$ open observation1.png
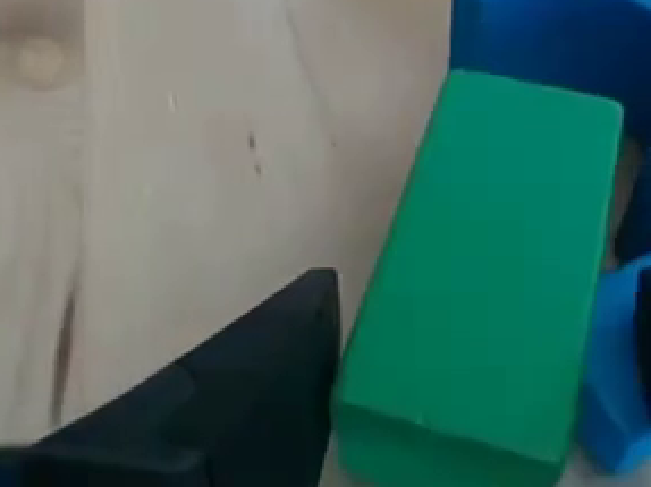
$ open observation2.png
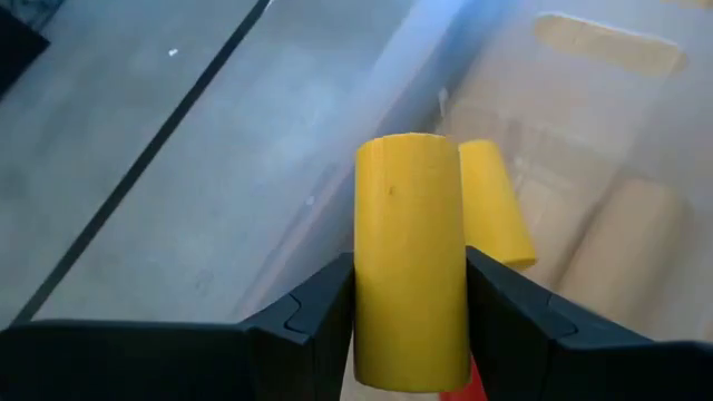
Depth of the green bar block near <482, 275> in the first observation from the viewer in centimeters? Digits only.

9.4

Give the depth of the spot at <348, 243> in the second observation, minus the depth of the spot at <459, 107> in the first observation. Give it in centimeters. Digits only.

8.8

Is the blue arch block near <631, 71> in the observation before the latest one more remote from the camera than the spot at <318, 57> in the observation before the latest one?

No

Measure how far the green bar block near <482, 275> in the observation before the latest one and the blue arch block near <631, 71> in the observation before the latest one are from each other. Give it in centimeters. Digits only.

6.0

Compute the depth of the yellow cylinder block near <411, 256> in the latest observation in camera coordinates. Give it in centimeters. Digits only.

8.5

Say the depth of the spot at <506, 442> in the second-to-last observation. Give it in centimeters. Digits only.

8.3

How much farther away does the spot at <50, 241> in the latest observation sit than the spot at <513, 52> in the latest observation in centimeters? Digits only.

124.9

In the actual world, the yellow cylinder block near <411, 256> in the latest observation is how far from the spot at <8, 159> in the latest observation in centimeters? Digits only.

235.6

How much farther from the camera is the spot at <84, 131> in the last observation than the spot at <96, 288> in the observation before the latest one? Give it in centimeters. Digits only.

149.0

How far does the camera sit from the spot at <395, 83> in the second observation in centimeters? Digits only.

19.6

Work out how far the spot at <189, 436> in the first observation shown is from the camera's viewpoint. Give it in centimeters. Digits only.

6.4

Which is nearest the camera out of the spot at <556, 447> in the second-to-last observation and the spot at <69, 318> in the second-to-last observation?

spot at <556, 447> in the second-to-last observation

